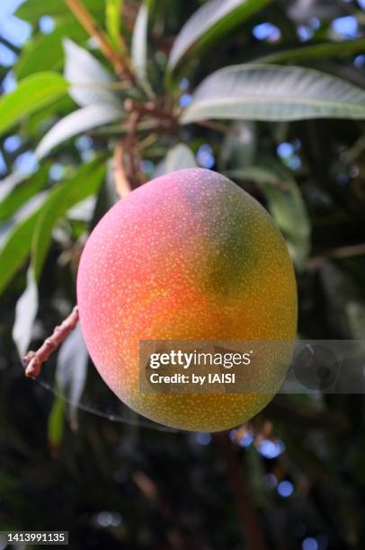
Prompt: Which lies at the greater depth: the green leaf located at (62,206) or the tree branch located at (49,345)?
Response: green leaf

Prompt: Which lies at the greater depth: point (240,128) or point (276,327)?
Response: point (240,128)

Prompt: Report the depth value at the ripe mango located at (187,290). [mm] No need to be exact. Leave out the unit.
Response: 430

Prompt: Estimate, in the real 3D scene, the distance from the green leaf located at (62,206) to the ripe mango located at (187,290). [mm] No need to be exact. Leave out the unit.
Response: 287

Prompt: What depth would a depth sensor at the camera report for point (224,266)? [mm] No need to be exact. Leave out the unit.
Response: 439

